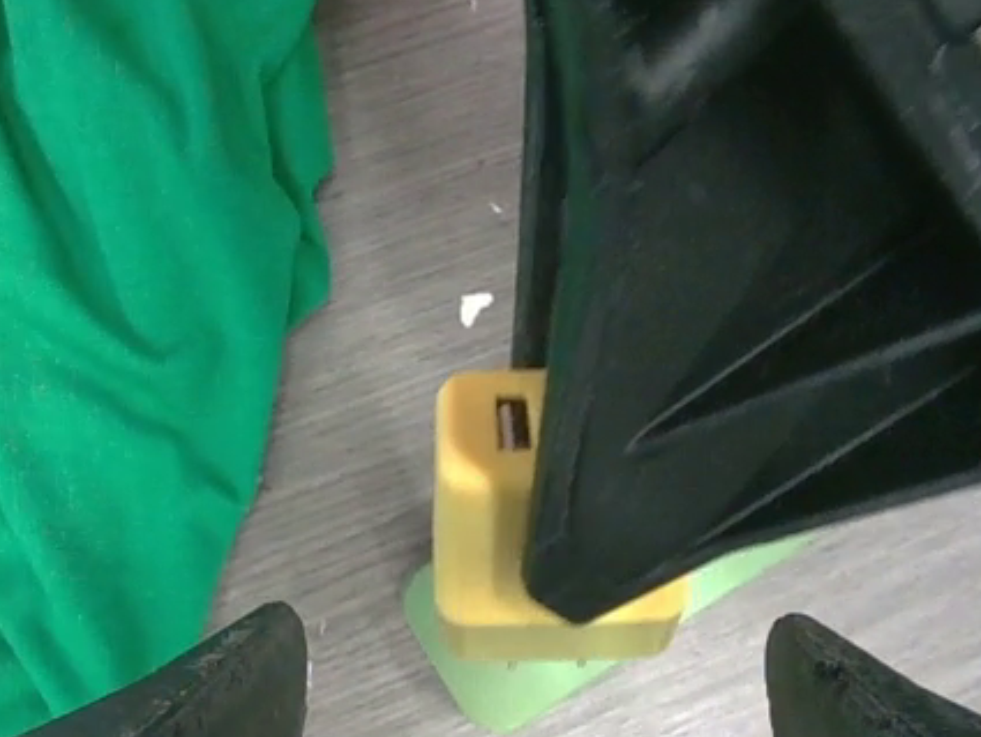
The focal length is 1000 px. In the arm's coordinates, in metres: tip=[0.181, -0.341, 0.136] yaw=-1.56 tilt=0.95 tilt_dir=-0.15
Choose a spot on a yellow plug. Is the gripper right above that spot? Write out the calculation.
Yellow plug: pixel (497, 627)
Where the gripper would land: (446, 613)
Error right in the image: about -0.004 m
Error up in the image: about 0.002 m
Image right, in the arm's axes = (cos(yaw), sin(yaw)) = (cos(-1.56), sin(-1.56)) = (0.011, -1.000)
Image up, in the arm's axes = (-sin(yaw), cos(yaw)) = (1.000, 0.011)
Move = error right * image right + error up * image up = -0.004 * (0.011, -1.000) + 0.002 * (1.000, 0.011) = (0.002, 0.004) m
Goal = tip + move = (0.181, -0.341) + (0.002, 0.004) = (0.183, -0.337) m
Length of the move = sqrt(0.002^2 + 0.004^2) = 0.004 m
Lined up (within 0.02 m)? 0.004 < 0.02, so yes
